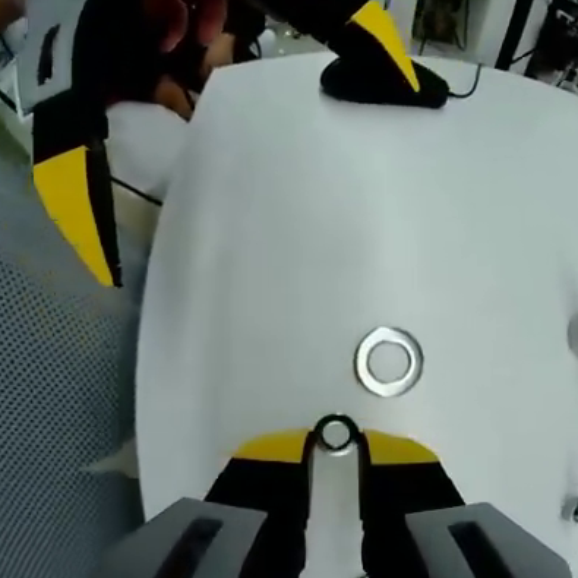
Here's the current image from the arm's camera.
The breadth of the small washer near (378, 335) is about 3.6 centimeters.
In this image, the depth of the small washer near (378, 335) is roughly 16.0 centimeters.
